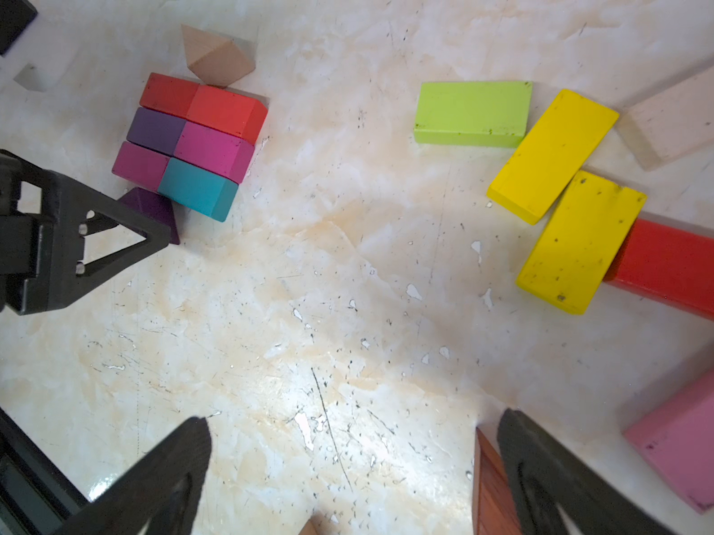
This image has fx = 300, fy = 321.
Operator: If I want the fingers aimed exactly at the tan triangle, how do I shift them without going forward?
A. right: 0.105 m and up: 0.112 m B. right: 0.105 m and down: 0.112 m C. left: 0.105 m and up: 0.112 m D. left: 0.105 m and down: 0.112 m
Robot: C. left: 0.105 m and up: 0.112 m
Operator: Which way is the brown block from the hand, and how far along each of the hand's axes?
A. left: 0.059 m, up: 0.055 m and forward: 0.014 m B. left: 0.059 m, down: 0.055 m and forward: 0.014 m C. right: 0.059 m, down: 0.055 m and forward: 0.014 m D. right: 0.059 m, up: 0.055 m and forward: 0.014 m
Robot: C. right: 0.059 m, down: 0.055 m and forward: 0.014 m
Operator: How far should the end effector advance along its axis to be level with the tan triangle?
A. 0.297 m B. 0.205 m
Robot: B. 0.205 m
